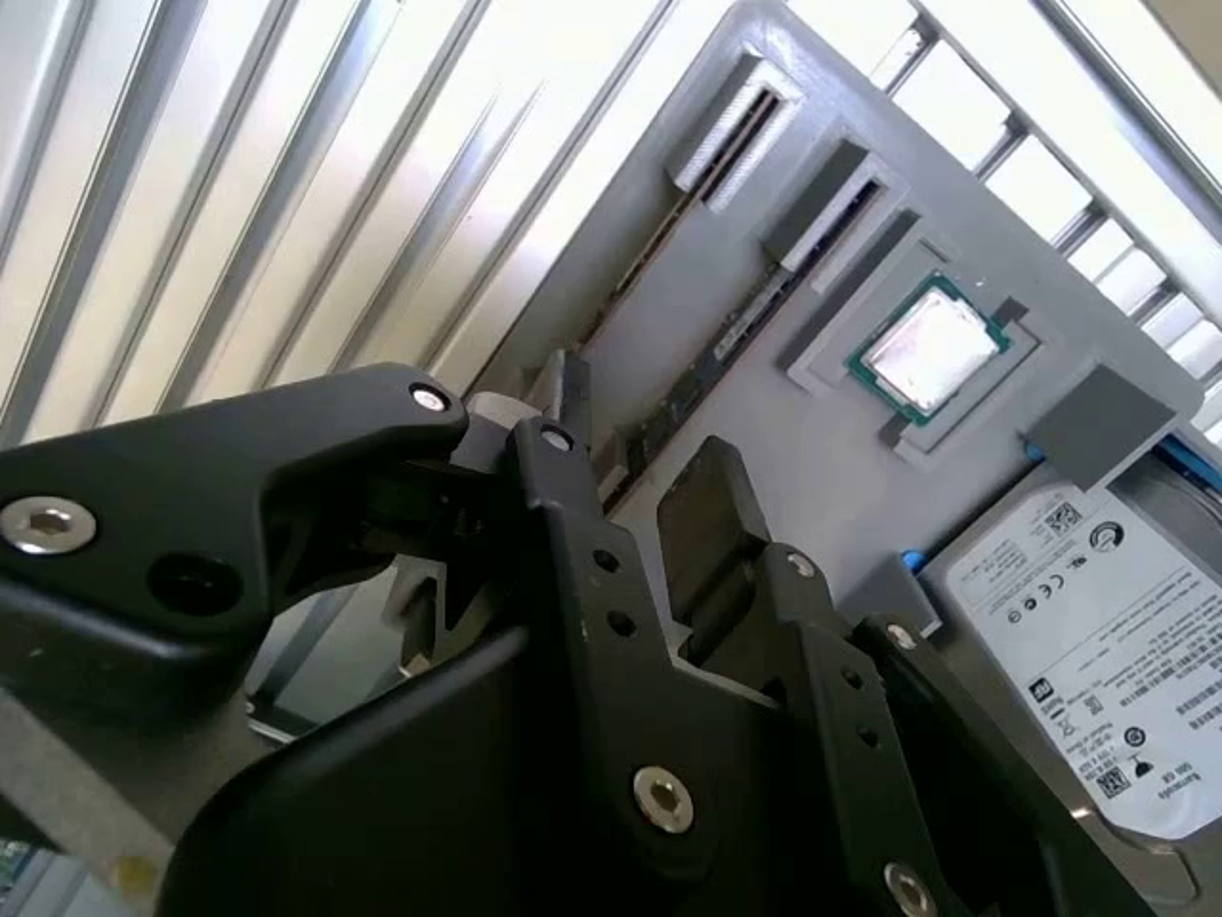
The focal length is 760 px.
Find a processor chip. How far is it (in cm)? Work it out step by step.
Location: (936, 342)
Endpoints: (885, 396), (972, 308)
Apparent size = sqrt((972 - 885)^2 + (396 - 308)^2) = 124 px
True size ≈ 3.5 cm
Depth = focal length * true size / apparent size = 760 * 3.5 / 124 = 21.5 cm
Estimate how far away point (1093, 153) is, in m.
0.218
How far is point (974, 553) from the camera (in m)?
0.258
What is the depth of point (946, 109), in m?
0.210
